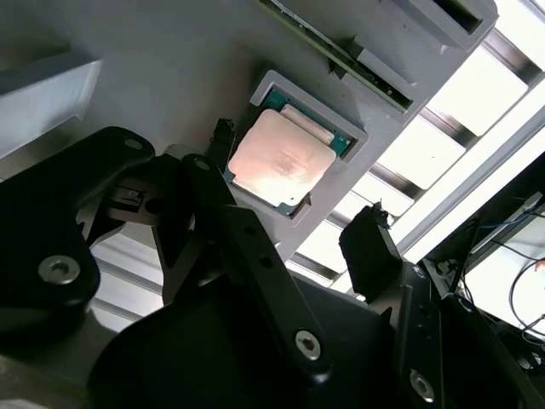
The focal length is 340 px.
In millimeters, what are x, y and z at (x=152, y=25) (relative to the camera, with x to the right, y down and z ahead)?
(-52, -79, 148)

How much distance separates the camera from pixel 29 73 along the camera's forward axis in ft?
0.397

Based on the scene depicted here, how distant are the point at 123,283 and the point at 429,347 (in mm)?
220

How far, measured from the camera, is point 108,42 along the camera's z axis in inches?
6.01

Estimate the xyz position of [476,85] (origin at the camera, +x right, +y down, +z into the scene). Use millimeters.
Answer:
(102, -58, 166)

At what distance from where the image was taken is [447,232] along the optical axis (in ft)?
0.704

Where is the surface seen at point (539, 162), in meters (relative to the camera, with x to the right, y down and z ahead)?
(0.726, -0.110, 0.903)

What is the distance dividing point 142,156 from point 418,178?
6.13 inches

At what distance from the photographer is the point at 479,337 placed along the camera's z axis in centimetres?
9.3

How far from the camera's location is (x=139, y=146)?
0.101m

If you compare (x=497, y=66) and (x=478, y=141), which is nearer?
(x=497, y=66)

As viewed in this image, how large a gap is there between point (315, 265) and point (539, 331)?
1631 mm

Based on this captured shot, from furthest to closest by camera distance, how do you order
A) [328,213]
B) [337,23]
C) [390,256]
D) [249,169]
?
[328,213], [249,169], [337,23], [390,256]

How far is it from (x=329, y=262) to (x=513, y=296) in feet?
4.549

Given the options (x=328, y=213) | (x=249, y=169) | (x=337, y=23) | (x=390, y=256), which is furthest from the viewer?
(x=328, y=213)

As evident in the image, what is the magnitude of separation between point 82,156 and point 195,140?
9.2 cm

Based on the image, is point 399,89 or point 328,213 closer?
point 399,89

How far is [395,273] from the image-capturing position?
117 mm

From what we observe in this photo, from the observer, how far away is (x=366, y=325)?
0.275ft

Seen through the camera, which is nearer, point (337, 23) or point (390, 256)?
point (390, 256)

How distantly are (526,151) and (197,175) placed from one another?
0.600 ft

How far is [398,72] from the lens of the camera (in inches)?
6.12

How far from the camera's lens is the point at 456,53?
15.1cm
